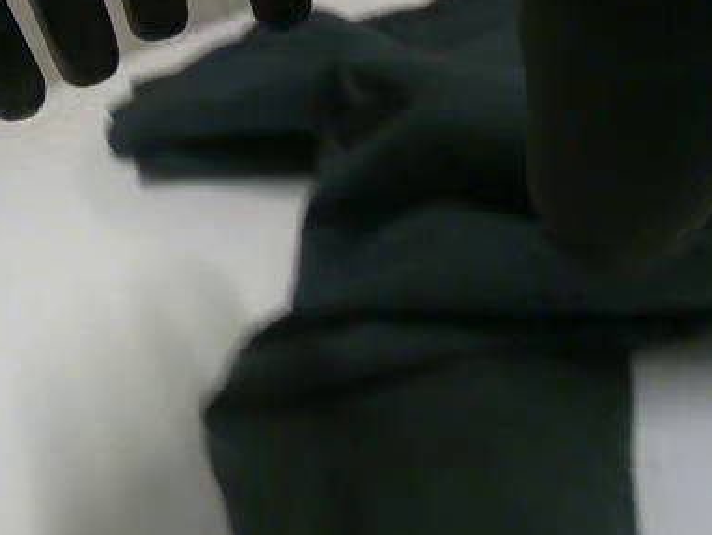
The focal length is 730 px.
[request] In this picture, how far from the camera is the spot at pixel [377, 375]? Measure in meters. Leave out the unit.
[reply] 0.241
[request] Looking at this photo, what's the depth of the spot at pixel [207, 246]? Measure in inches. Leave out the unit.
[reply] 14.3
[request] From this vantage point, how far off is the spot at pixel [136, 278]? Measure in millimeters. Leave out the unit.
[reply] 354
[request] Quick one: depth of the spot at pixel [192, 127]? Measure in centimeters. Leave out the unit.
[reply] 42.5
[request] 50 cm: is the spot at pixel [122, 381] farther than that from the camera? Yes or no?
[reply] no
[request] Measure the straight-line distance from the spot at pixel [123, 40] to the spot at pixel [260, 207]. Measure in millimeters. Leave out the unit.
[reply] 374
